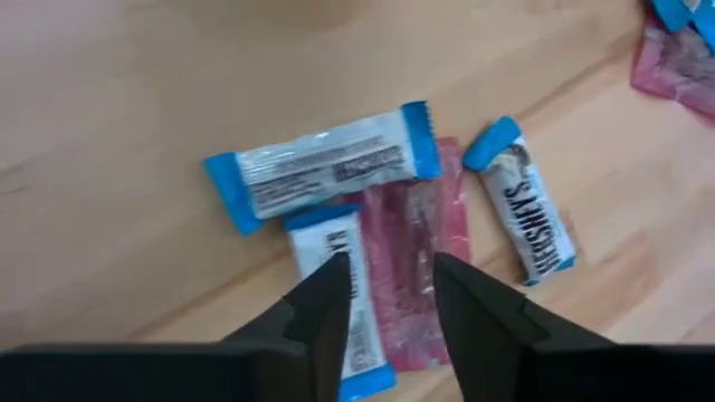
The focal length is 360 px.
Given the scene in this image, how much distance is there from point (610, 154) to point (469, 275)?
0.176m

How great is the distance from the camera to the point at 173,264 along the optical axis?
5.67 inches

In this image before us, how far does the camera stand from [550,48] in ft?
0.625

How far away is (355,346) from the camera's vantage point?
16.1 cm

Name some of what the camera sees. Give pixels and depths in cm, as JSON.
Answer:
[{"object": "red-pink candy", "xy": [416, 262], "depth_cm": 17.4}]

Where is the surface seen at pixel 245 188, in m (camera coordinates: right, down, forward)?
(-0.044, -0.006, 0.138)

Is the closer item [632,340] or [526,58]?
[526,58]

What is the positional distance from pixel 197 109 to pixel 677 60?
269 millimetres

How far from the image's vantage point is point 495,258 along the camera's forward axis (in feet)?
0.624

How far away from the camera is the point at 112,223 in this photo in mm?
136

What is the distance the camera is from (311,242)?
0.494ft

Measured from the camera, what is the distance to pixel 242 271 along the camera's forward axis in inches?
6.00

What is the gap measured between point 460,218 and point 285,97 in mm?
101

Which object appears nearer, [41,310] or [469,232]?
[41,310]

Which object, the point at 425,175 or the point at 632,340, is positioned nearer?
the point at 425,175

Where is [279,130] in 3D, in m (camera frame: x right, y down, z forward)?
(-0.034, -0.031, 0.152)

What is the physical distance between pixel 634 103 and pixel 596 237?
8.3 cm

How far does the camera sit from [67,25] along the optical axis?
0.127 m
